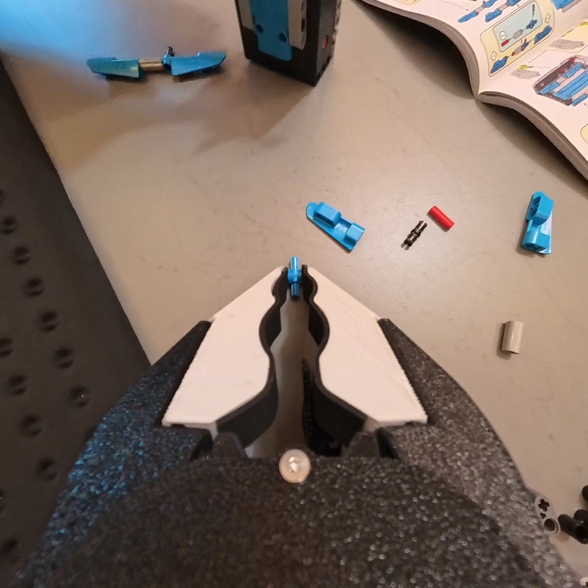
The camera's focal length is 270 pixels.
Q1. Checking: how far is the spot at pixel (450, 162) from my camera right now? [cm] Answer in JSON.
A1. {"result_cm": 16.6}

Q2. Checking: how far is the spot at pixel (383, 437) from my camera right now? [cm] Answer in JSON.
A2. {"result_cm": 6.0}

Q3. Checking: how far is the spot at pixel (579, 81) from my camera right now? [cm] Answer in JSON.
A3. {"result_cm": 15.6}

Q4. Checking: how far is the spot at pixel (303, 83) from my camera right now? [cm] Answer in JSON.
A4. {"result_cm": 18.8}

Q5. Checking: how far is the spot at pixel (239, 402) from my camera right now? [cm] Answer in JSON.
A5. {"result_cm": 6.7}

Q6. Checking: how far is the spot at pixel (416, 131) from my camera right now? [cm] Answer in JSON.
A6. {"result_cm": 17.3}

